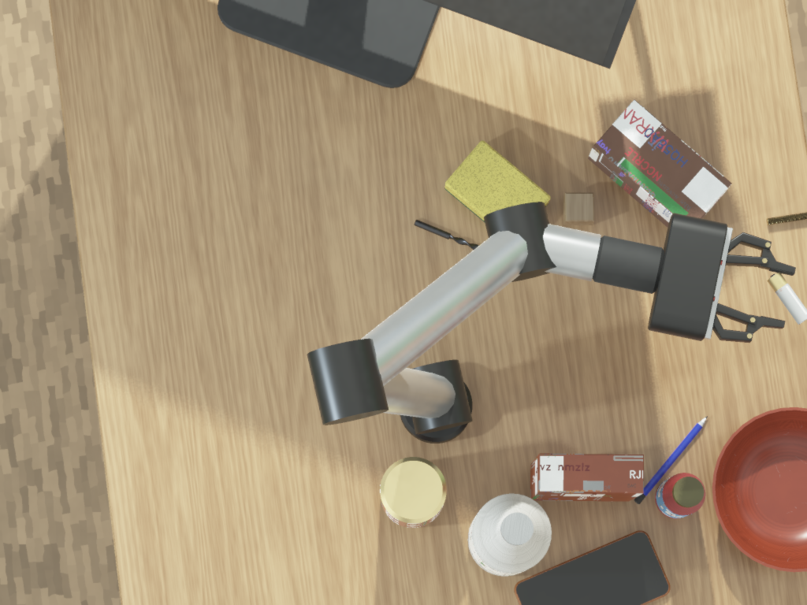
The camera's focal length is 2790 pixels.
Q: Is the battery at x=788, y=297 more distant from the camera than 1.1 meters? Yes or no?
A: yes
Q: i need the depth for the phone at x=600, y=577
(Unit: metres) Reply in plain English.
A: Depth: 2.86 meters.
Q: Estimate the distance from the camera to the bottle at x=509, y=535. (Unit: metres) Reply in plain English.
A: Its depth is about 2.57 meters.
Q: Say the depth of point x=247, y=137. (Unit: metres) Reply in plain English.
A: Roughly 2.92 meters from the viewpoint.
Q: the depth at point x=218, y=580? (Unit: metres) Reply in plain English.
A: Its depth is about 2.86 meters.
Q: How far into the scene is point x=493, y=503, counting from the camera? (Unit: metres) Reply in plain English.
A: It's 2.68 meters away.
